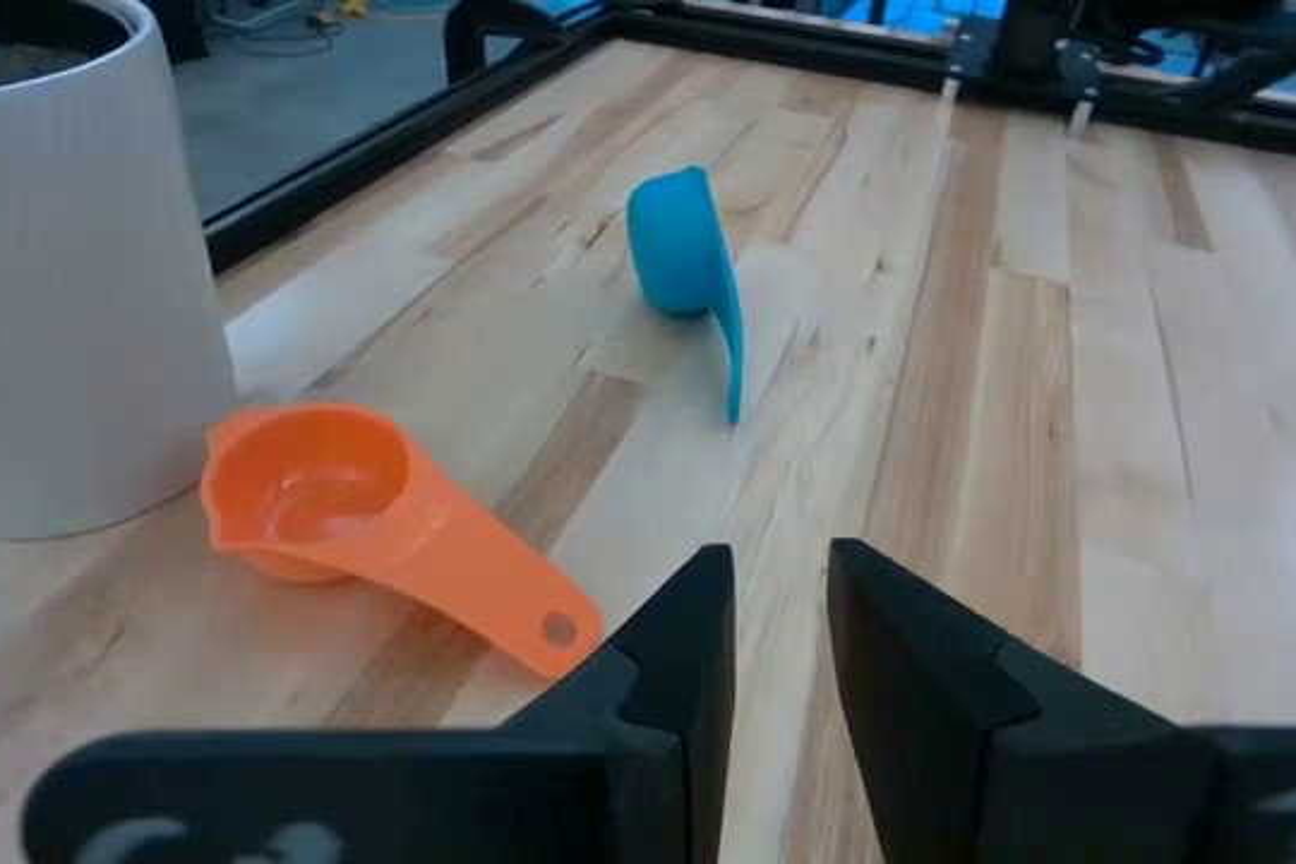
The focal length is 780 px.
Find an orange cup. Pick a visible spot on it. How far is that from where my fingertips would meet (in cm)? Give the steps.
Where the fingertips would meet: pixel (780, 576), depth: about 11.0 cm
Orange cup: pixel (334, 505), depth: about 26.1 cm
Forward = object depth - fingertip depth = 26.1 - 11.0 = 15.1 cm
Right of the fingertips: about -13.6 cm
Down from the fingertips: about 0.3 cm
Straight-line distance = sqrt(forward^2 + right^2 + down^2) = sqrt(15.1^2 + (-13.6)^2 + 0.3^2) = 20.3 cm
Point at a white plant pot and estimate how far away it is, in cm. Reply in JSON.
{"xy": [85, 387], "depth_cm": 23.0}
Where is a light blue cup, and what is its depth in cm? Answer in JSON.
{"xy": [682, 262], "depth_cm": 34.4}
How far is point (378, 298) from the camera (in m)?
0.37
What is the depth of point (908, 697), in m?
0.07
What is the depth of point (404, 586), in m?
0.22
